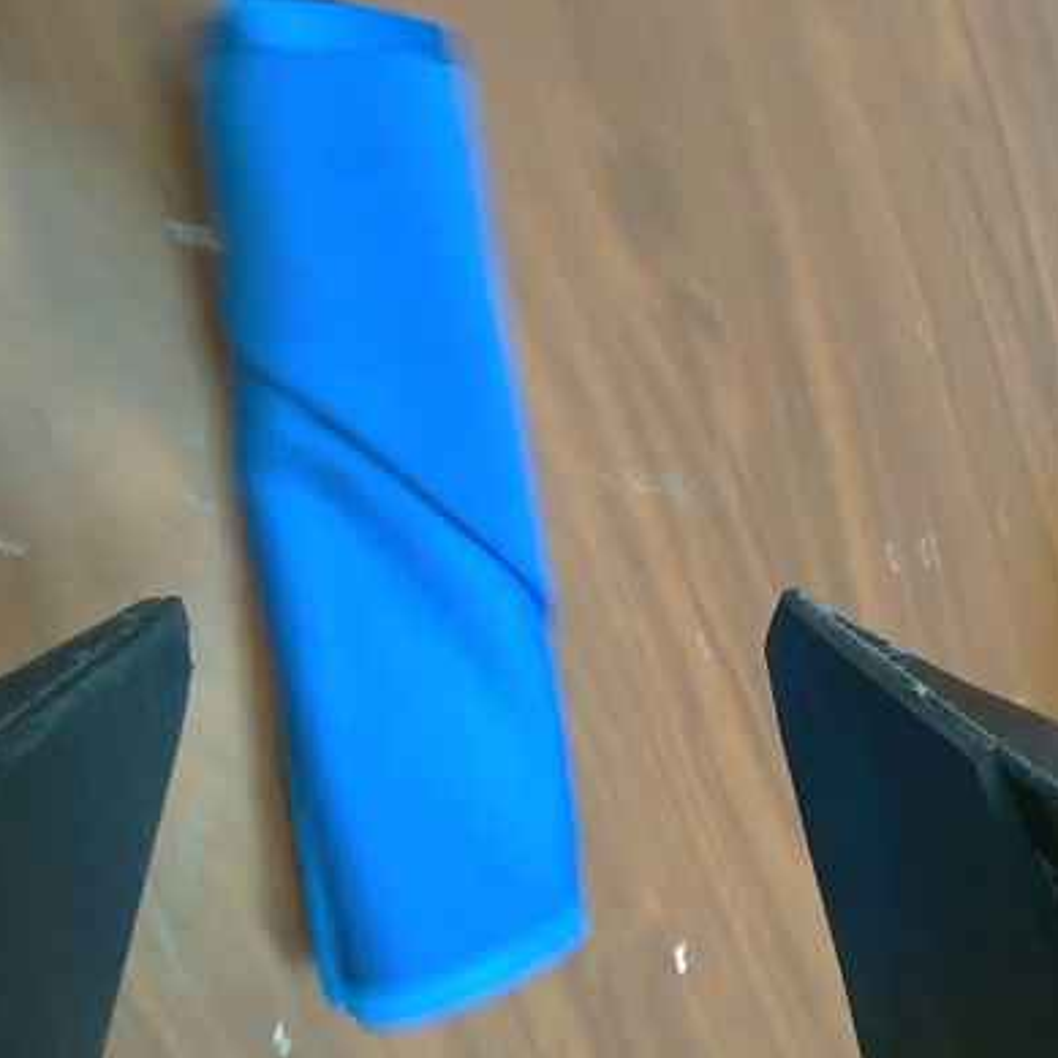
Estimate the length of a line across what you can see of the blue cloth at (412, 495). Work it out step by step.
Actual size ≈ 7.5 cm
Opposite edges: (249, 521), (529, 478)
Size in the image = √((529 − 249)² + (521 − 478)²) = 283 px
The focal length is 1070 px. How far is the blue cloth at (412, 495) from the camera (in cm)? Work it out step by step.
Depth = focal length × actual size ÷ size in the image = 1070 × 7.5 ÷ 283 = 28.4 cm
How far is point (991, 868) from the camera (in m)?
0.086
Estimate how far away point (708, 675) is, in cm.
36.1
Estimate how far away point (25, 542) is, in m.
0.251
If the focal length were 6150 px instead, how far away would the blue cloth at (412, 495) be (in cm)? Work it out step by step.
Depth = focal length × actual size ÷ size in the image = 6150 × 7.5 ÷ 283 = 163.0 cm
